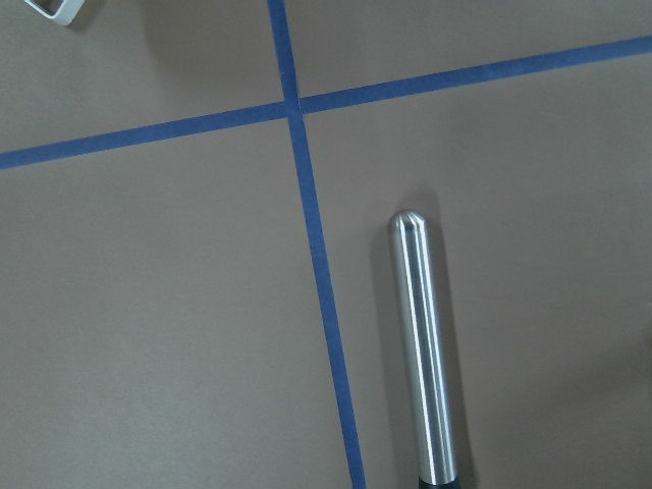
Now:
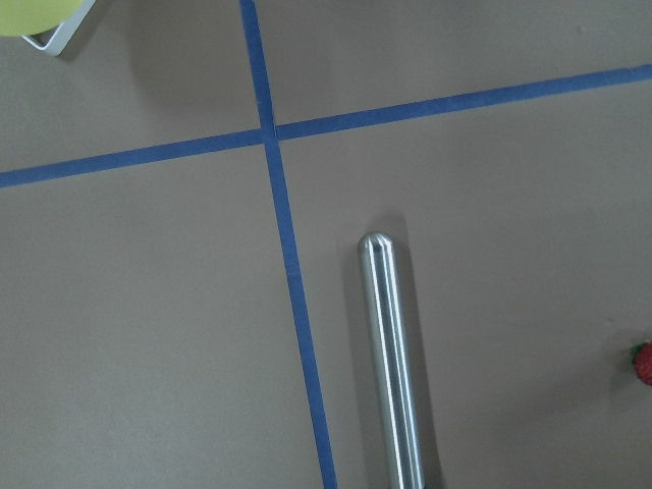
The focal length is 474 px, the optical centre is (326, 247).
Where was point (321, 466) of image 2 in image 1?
[348, 454]
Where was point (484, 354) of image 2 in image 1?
[519, 337]
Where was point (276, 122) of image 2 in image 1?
[300, 95]
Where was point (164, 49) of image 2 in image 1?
[180, 17]
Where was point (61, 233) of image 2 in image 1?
[75, 215]
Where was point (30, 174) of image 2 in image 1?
[40, 153]
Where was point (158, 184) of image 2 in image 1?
[176, 162]
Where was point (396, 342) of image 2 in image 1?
[429, 326]
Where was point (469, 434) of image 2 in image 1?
[502, 421]
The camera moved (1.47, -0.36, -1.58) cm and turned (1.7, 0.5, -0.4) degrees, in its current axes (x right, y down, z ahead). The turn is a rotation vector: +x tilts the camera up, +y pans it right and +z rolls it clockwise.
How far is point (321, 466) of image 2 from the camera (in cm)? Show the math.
In image 1: (348, 454)
Lens distortion: small
Corrected for the turn = (348, 454) rotated by (-1.7, -0.5, 0.4) degrees = (343, 471)
Parallax in x = 343 - 321 = 22 px
Pixels from centre = 343 - 326 = 17 px
Depth = (focal length × move right - pixels from centre × move ahead) / parallax = (474 × 1.47 - 17 × (-1.58)) / 22 = (696.78 - (-26.86)) / 22 = 723.64 / 22 = 32.9 cm
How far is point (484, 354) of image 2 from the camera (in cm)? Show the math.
In image 1: (519, 337)
Lens distortion: small
Corrected for the turn = (519, 337) rotated by (-1.7, -0.5, 0.4) degrees = (515, 353)
Parallax in x = 515 - 484 = 31 px
Pixels from centre = 515 - 326 = 189 px
Depth = (focal length × move right - pixels from centre × move ahead) / parallax = (474 × 1.47 - 189 × (-1.58)) / 31 = (696.78 - (-298.62)) / 31 = 995.4 / 31 = 32.1 cm
